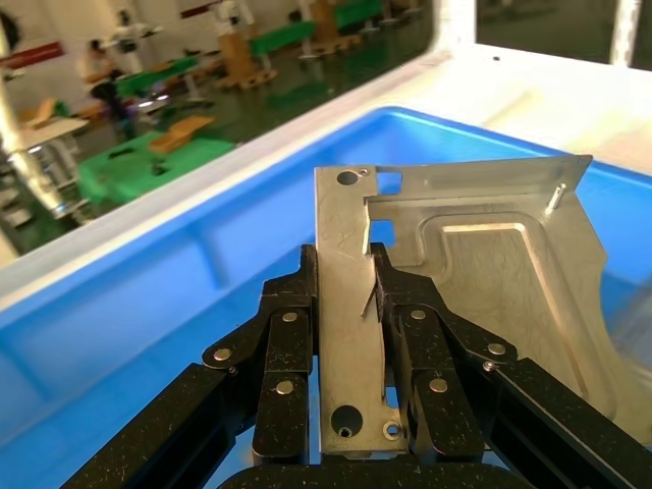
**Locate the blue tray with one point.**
134,296

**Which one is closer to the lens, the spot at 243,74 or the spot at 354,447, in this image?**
spot at 354,447

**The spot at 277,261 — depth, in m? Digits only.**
0.322

